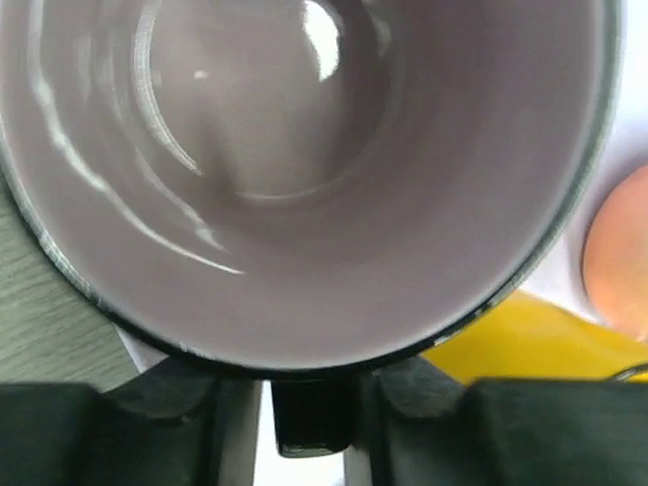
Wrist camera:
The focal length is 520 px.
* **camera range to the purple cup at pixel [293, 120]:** 15.5 centimetres
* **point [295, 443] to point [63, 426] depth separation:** 6.5 centimetres
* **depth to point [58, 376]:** 15.6 centimetres
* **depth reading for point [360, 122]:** 15.6 centimetres
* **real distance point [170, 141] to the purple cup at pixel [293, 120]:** 3.7 centimetres
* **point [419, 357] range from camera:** 9.6 centimetres
